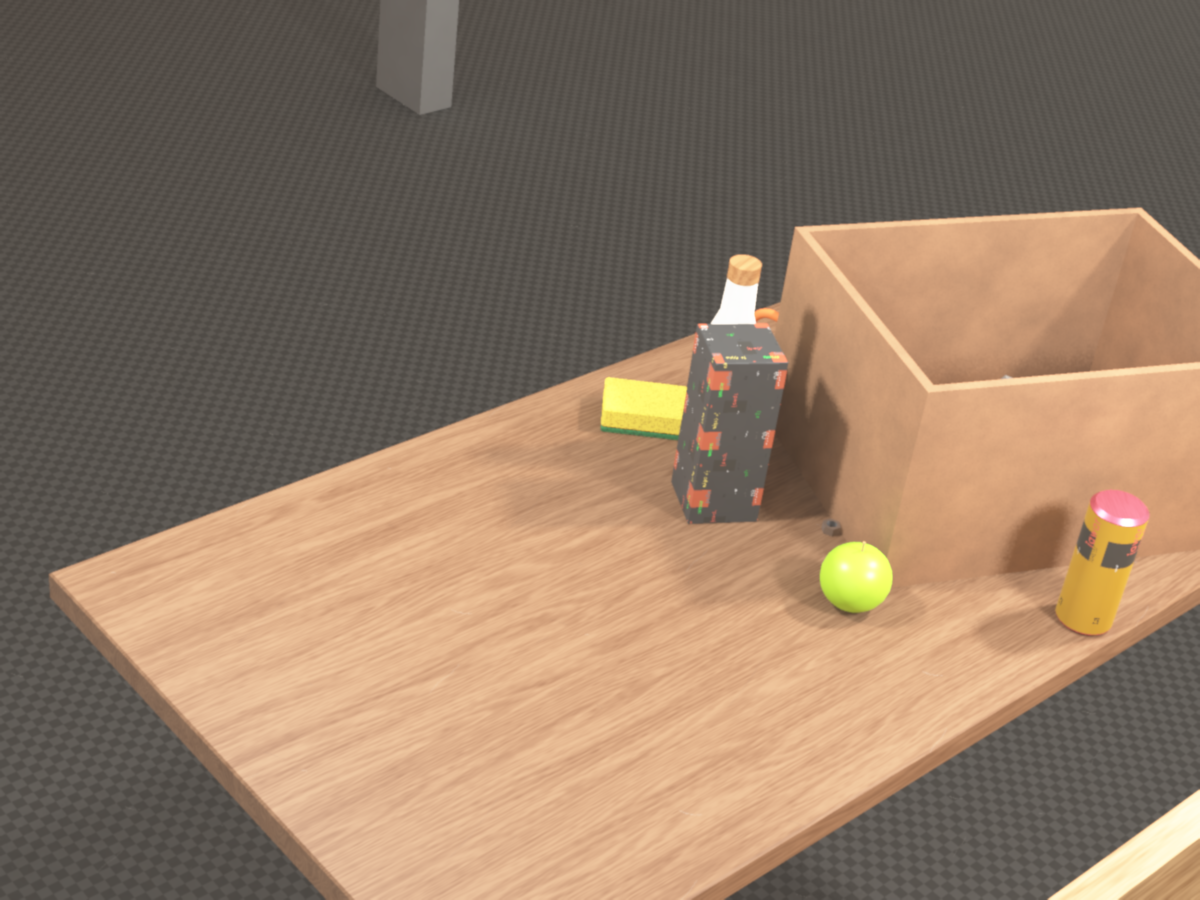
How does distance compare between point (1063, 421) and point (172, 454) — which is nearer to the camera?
point (1063, 421)

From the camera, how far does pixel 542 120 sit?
4.608 m

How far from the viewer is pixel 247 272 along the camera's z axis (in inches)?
151.96

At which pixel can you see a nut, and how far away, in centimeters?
[831,527], 184.2 centimeters

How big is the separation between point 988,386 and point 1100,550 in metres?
0.182

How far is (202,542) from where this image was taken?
5.669ft

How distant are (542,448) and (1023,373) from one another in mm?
555

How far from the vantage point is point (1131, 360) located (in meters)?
2.039

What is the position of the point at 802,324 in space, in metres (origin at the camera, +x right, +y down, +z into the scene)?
(0.201, -0.124, 1.893)

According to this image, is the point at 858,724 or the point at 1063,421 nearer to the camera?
the point at 858,724

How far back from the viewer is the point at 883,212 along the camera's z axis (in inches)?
173.54

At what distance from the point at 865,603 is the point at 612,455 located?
0.327 m

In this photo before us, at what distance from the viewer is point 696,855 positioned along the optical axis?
58.26 inches

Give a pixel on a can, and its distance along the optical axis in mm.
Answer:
[1102,562], 1711 mm

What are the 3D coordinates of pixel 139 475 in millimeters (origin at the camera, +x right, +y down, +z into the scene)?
(-786, 44, 3261)

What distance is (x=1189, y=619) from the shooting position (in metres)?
3.261

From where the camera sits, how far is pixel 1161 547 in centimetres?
187.6

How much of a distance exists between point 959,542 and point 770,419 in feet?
0.691

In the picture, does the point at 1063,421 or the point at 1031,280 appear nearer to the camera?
the point at 1063,421
